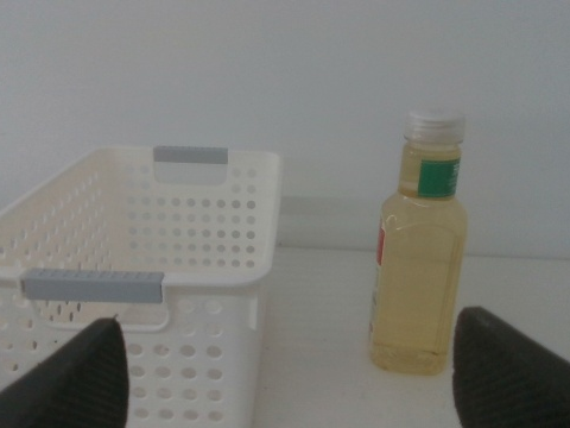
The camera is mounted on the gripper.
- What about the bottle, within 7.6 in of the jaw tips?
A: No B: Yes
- A
